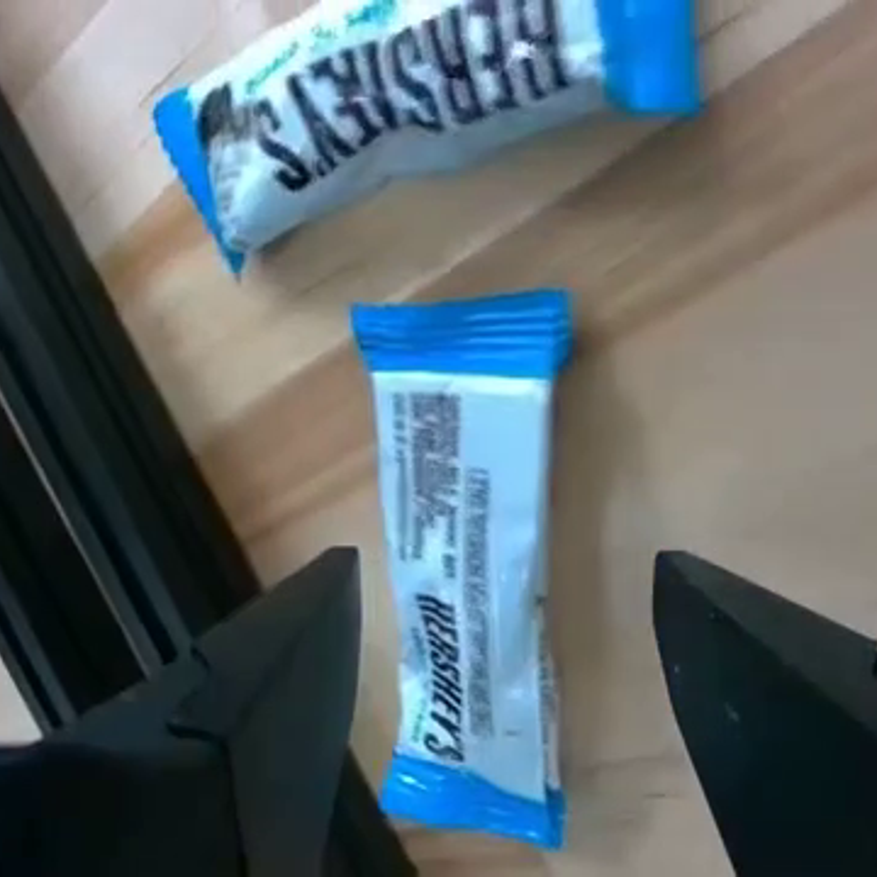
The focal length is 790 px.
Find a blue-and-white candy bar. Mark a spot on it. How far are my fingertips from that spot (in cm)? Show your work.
Where the fingertips would meet: pixel (511, 584), depth ≈ 11.0 cm
Blue-and-white candy bar: pixel (468, 549), depth ≈ 12.6 cm
Forward = object depth - fingertip depth = 12.6 - 11.0 = 1.6 cm
Right of the fingertips ≈ -0.5 cm
Down from the fingertips ≈ -0.3 cm
Total distance = √(forward² + right² + down²) = √(1.6² + (-0.5)² + (-0.3)²) = 1.7 cm
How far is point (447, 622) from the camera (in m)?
0.134
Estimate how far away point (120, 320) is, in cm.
16.7
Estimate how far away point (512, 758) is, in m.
0.133
